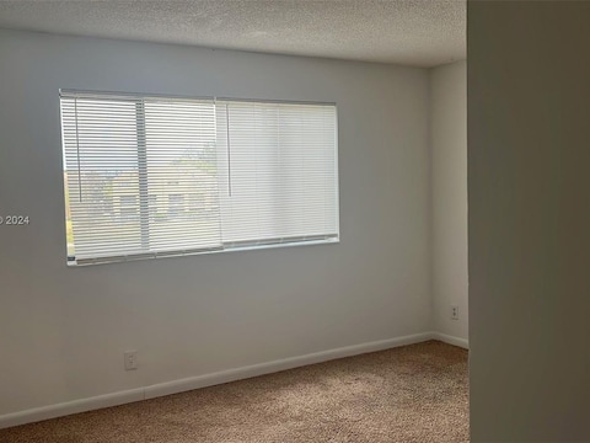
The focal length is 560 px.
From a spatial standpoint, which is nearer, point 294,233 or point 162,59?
point 162,59

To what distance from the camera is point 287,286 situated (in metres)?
4.19

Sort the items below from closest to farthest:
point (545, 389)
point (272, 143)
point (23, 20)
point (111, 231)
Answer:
point (545, 389)
point (23, 20)
point (111, 231)
point (272, 143)

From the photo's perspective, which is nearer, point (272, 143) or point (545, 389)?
point (545, 389)

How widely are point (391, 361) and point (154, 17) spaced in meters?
2.97

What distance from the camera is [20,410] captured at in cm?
323

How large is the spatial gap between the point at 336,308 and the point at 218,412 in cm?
141

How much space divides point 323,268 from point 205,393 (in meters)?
1.30

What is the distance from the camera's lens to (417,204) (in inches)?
191

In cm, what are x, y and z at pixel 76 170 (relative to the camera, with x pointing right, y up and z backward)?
(-132, 31, -335)

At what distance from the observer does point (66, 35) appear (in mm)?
3267

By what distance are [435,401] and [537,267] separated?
2568mm

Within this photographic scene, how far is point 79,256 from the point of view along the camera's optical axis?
11.1 ft

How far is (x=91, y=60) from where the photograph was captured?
337 centimetres

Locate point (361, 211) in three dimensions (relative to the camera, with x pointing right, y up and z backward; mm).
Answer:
(533, 83, -4538)

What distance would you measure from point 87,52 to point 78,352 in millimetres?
1834

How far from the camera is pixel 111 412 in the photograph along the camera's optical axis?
3.39 m

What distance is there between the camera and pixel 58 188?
3297mm

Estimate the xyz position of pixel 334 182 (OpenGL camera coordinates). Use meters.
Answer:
(0.31, 0.30, -4.41)

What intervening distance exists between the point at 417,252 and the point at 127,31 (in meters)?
2.95

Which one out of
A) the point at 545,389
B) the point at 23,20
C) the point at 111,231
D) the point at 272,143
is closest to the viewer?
the point at 545,389

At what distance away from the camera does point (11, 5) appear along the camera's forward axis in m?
2.69

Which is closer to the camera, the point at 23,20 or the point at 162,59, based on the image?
the point at 23,20
